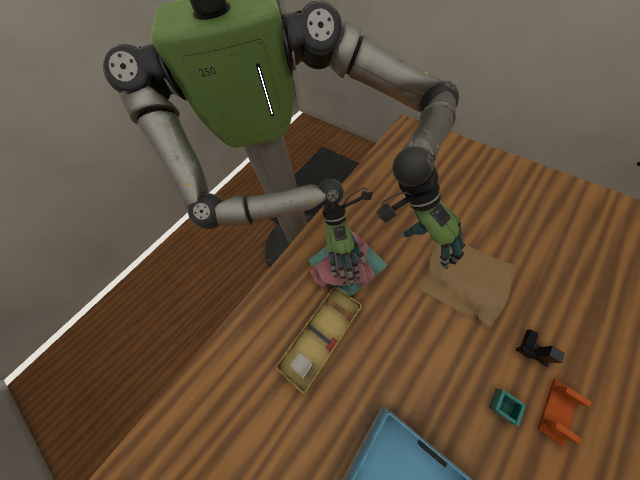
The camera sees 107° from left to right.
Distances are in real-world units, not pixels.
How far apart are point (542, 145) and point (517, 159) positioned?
638 mm

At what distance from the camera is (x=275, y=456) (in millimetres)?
625

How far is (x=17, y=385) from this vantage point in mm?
1469

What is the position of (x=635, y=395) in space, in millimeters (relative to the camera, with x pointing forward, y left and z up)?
(614, -815, -401)

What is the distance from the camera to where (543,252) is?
80.1cm

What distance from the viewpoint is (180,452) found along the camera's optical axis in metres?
0.65

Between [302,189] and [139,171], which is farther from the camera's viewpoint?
[139,171]

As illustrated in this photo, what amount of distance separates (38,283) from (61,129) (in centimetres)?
90.7

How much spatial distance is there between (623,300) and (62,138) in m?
2.31

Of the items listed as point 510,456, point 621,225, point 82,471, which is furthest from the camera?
point 82,471

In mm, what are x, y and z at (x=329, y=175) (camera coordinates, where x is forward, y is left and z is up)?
(1990, -80, 540)

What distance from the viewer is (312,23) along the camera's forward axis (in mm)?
537

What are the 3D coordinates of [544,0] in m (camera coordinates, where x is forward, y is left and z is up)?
(0.983, -0.928, 0.990)

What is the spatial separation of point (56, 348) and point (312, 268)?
76.13 inches

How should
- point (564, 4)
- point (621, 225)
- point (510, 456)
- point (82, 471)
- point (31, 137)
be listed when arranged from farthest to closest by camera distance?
point (82, 471)
point (31, 137)
point (564, 4)
point (621, 225)
point (510, 456)

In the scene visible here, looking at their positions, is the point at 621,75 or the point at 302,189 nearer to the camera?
the point at 302,189

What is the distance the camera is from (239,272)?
167.4 cm

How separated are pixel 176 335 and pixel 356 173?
1.48m

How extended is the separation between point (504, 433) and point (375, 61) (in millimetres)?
982

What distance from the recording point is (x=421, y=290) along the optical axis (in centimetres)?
77.8

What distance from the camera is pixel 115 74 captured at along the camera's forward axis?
0.53m

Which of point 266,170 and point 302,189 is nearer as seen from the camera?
point 302,189

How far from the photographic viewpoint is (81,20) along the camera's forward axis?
3.356ft
